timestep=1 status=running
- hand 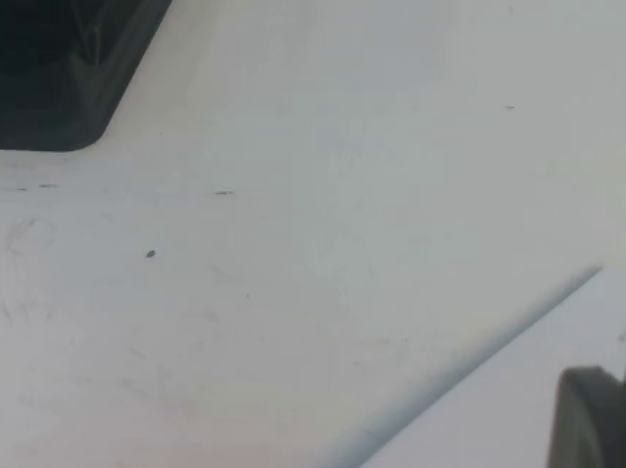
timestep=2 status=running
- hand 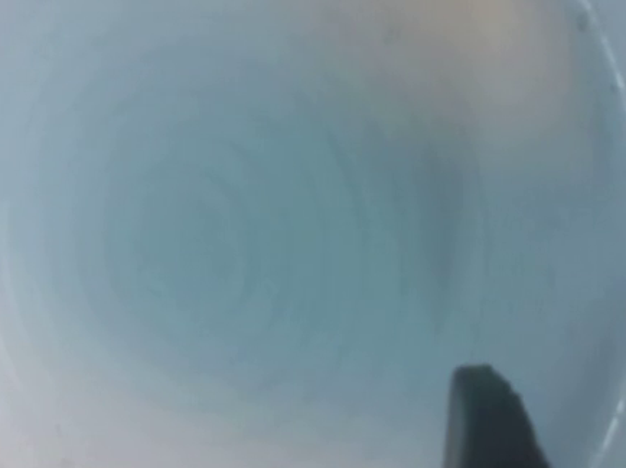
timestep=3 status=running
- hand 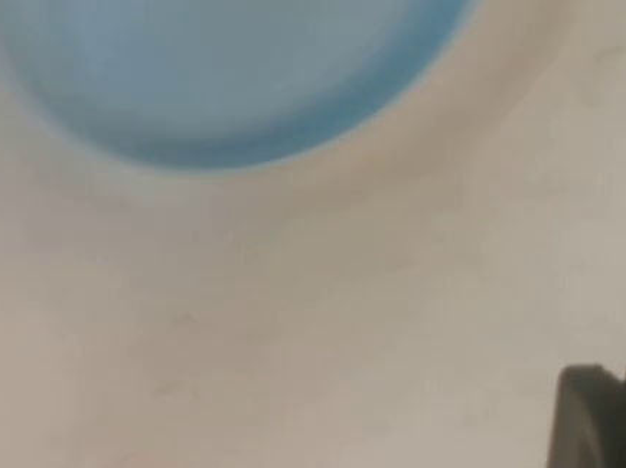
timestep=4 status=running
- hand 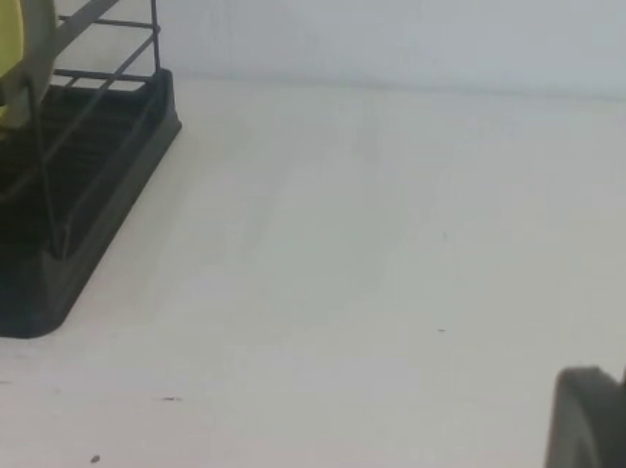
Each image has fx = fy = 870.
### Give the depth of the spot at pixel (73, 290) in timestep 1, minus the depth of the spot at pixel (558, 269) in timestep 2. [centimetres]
18.5 centimetres.

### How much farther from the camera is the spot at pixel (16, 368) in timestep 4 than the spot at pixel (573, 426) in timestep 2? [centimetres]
25.9 centimetres.

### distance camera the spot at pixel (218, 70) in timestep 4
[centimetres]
Roughly 78.2 centimetres.

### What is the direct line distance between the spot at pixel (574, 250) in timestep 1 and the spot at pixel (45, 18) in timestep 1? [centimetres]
Roughly 26.2 centimetres.

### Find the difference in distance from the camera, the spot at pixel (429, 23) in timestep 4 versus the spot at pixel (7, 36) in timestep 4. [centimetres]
Roughly 26.9 centimetres.

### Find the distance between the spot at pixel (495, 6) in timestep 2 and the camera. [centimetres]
Roughly 14.8 centimetres.

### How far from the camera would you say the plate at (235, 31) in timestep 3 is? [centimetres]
Roughly 34.1 centimetres.

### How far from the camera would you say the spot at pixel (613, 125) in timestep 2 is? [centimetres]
Roughly 14.2 centimetres.

